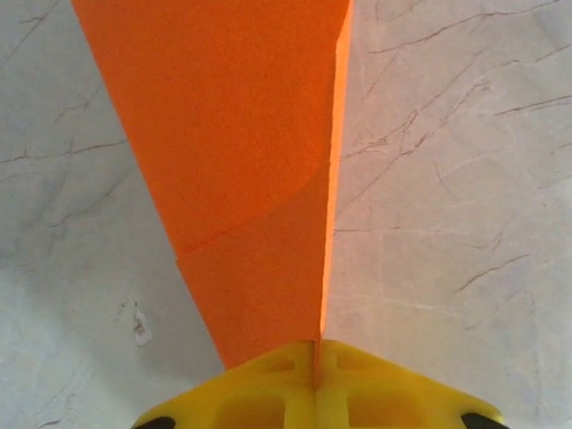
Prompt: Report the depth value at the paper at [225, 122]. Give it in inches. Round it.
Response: 5 inches

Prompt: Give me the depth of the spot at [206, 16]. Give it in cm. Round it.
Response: 12 centimetres

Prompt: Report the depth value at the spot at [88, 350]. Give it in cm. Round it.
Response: 13 centimetres

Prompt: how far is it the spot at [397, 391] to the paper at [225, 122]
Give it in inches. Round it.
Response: 3 inches

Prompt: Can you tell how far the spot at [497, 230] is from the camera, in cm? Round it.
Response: 11 centimetres

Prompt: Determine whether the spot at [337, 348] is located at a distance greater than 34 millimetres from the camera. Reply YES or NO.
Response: YES

